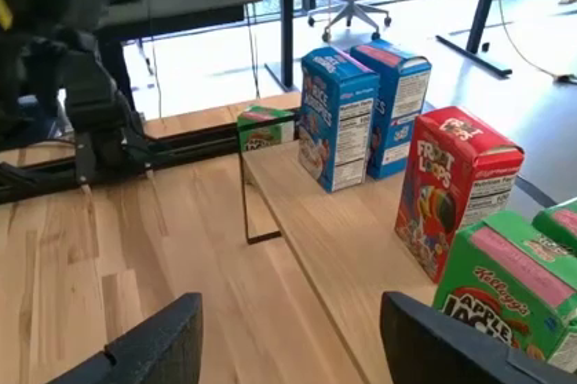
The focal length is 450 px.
Need to know how long the blue box located at [339, 88] is before moving on. No need to be exact.
Answer: 5 in
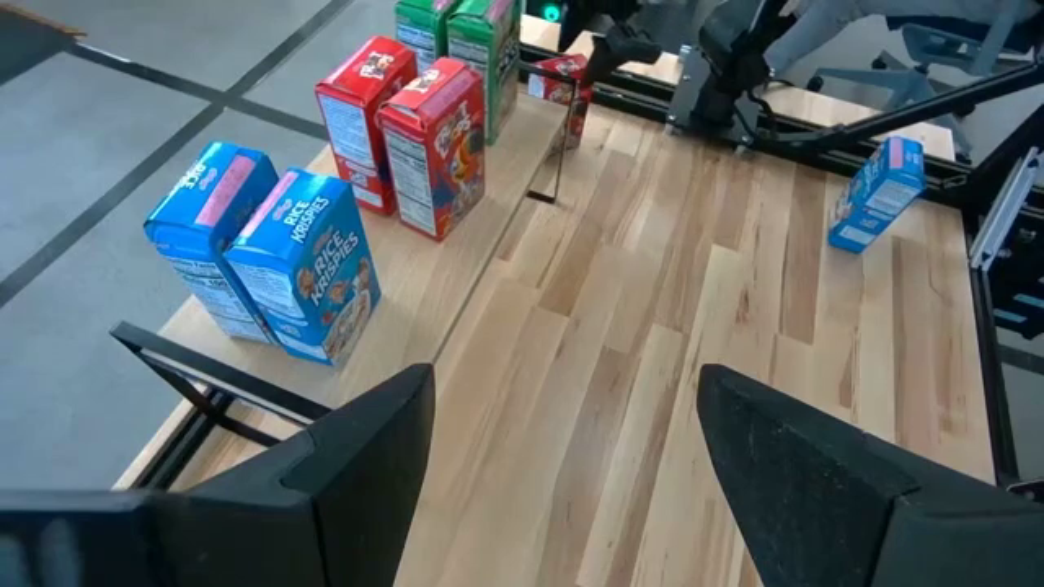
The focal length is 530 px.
Need to know how long the red box located at [433, 116] is before moving on. No need to be exact.
Answer: 5 in
